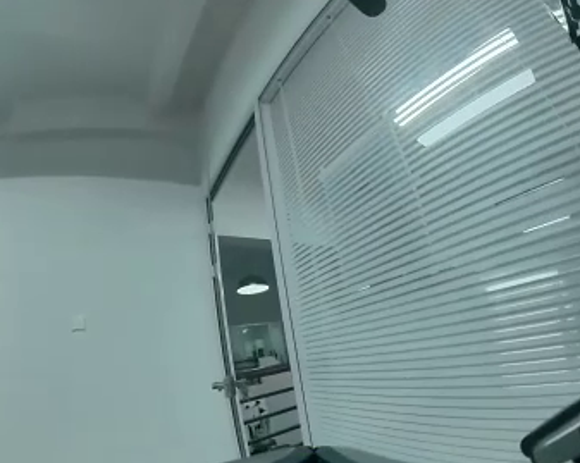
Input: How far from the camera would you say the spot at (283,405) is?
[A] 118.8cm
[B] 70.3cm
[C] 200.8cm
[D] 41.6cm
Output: [C] 200.8cm
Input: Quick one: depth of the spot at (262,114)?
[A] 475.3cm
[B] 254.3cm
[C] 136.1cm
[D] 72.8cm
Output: [C] 136.1cm
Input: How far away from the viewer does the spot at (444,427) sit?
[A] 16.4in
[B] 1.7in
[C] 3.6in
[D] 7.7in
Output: [A] 16.4in
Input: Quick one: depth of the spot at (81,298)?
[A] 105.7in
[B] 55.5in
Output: [B] 55.5in
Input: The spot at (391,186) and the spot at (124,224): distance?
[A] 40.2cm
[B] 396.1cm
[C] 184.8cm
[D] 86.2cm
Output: [C] 184.8cm
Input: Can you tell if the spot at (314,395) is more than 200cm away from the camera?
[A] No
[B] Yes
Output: [A] No
